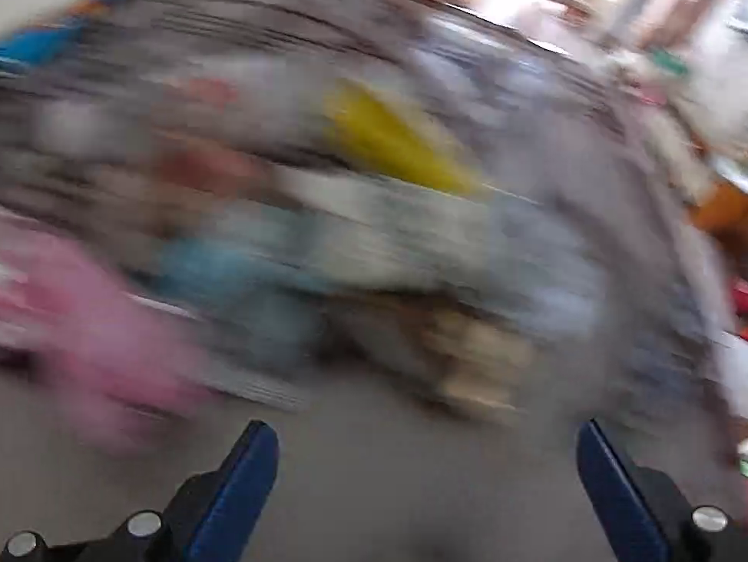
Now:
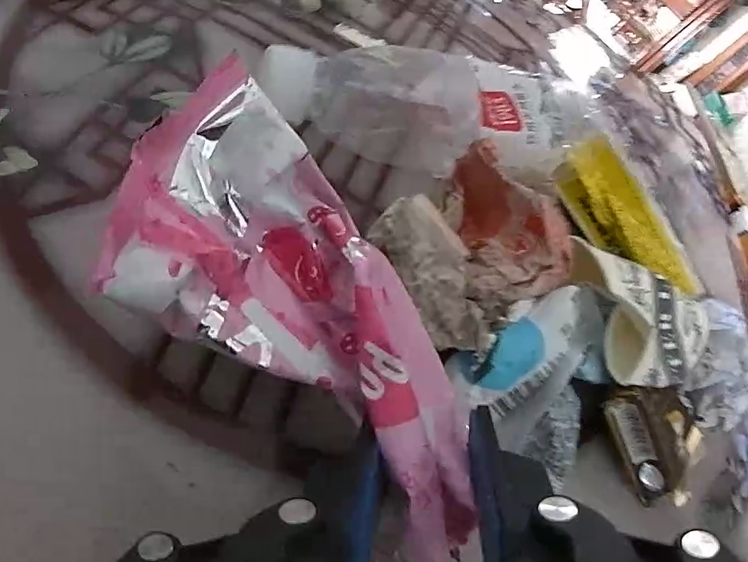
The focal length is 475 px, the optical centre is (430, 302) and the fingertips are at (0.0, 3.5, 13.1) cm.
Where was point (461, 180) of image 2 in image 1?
[160, 153]
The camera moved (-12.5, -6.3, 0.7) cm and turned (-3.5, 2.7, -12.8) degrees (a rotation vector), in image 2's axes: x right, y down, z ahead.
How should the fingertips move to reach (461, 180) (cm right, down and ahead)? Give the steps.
Same point in image 1: (160, 153)
Lens distortion: too large to triangulate
Depth ≈ 16.8 cm
Right of the camera = (x - centre x) × depth / focal length = (461 - 430) × 16.8 / 475 = 1.1 cm
Down from the camera = (y - centre y) × depth / focal length = (180 - 302) × 16.8 / 475 = -4.3 cm
From the fingertips = (right, down, depth) - fingertips = (1.1, -4.3, 16.8) - (0.0, 3.5, 13.1) = (1.1, -7.8, 3.7) cm
Between the fingers? no
